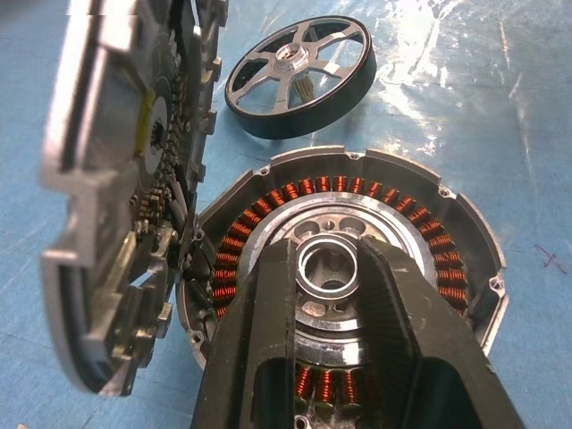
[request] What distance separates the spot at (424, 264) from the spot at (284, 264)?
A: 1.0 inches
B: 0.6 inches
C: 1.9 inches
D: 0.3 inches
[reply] C
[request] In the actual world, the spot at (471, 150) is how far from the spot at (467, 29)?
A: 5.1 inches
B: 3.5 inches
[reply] A
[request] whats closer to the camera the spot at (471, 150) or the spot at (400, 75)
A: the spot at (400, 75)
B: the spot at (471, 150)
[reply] B
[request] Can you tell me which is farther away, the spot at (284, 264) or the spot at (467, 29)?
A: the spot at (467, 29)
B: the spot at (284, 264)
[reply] A
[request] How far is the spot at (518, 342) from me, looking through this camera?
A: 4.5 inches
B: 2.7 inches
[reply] A
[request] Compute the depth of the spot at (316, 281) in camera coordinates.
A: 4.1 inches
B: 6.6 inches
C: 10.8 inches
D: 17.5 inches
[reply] A
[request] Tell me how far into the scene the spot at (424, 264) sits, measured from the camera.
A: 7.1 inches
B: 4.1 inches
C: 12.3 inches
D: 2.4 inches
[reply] B
